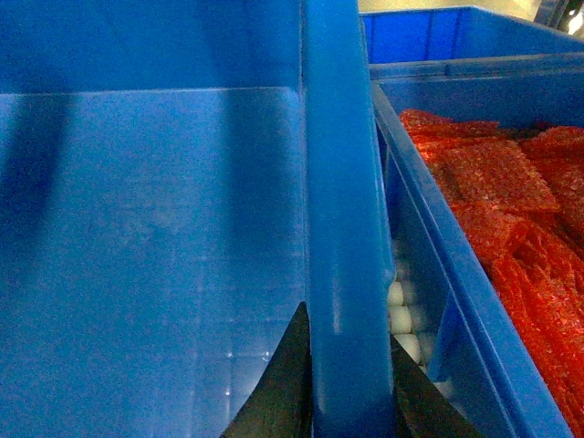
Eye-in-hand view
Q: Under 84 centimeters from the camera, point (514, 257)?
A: yes
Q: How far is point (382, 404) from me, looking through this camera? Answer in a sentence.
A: I'd say 6.9 centimeters.
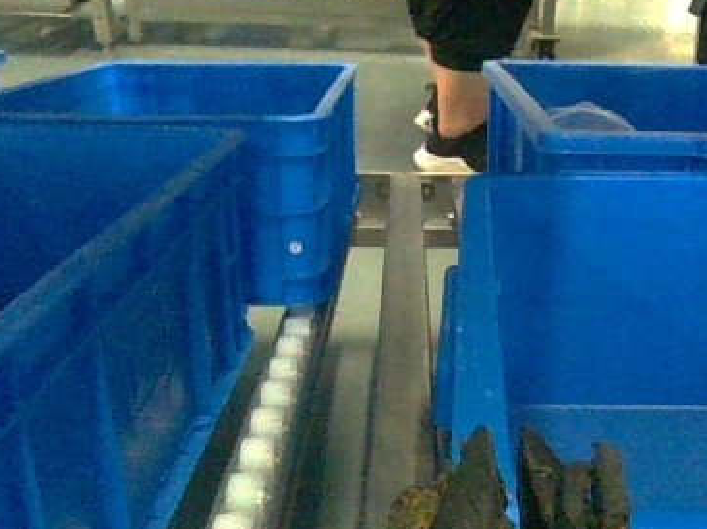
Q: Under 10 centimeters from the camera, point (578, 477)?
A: yes
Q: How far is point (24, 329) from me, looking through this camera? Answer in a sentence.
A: I'd say 26.6 centimeters.
